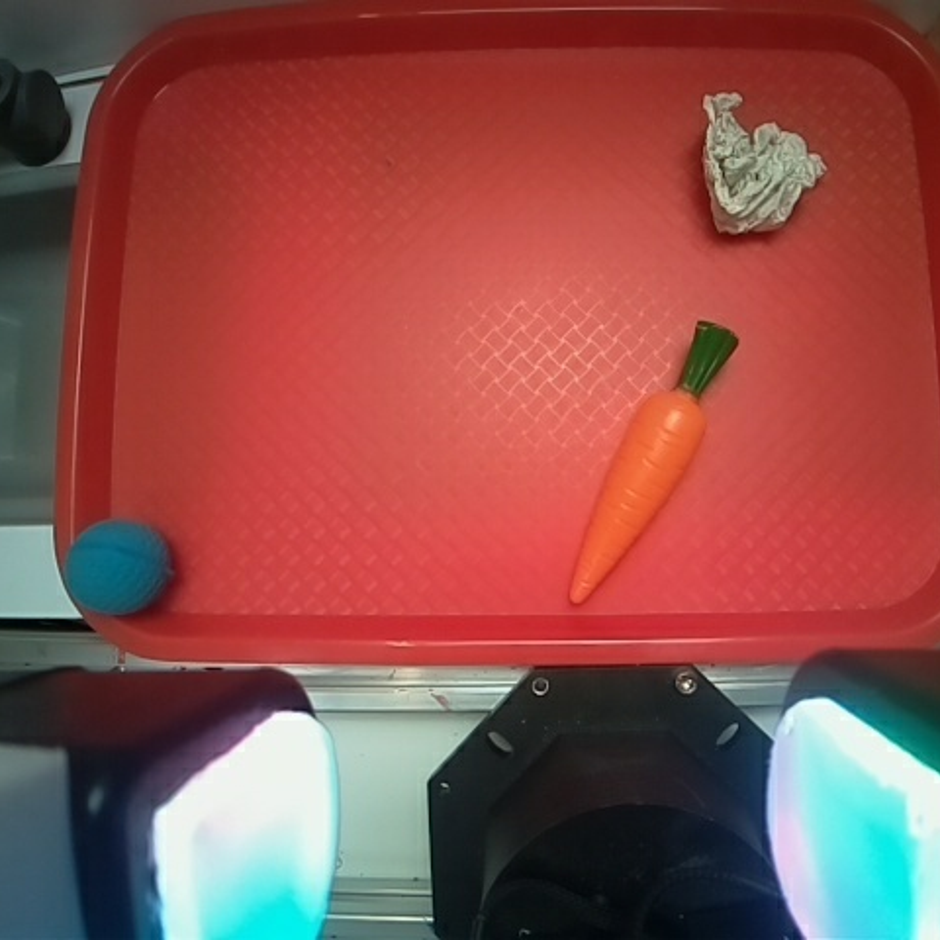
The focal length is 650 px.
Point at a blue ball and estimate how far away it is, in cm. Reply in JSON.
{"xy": [120, 568], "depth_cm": 26.1}
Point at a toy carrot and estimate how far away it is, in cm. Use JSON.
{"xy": [645, 470], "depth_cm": 27.6}
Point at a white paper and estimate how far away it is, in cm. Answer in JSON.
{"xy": [756, 165], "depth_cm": 28.3}
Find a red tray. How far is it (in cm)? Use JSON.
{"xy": [519, 631], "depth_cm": 27.2}
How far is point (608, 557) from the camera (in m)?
0.276
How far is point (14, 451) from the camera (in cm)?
31.2
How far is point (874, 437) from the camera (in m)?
0.286
